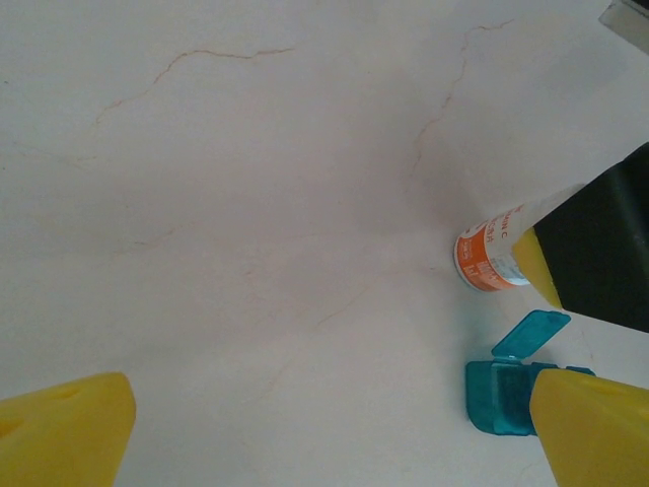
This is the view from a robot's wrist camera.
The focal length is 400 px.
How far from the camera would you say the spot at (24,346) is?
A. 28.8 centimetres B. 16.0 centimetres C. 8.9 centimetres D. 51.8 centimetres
B
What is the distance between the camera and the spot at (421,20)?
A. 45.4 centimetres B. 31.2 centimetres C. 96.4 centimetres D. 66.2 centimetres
B
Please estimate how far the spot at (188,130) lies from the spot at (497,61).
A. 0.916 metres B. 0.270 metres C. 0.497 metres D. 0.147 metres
B
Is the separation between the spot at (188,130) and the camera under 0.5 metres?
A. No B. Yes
B
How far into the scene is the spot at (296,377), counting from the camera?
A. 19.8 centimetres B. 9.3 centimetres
A
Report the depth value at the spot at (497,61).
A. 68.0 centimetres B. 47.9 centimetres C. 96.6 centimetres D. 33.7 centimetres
D
